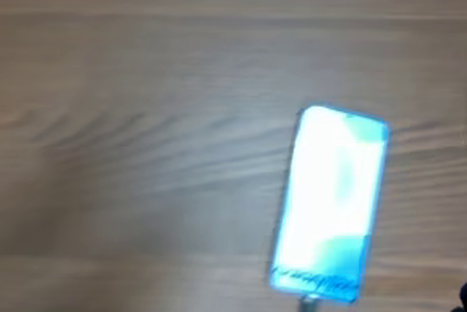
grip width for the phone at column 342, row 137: 7.8 centimeters
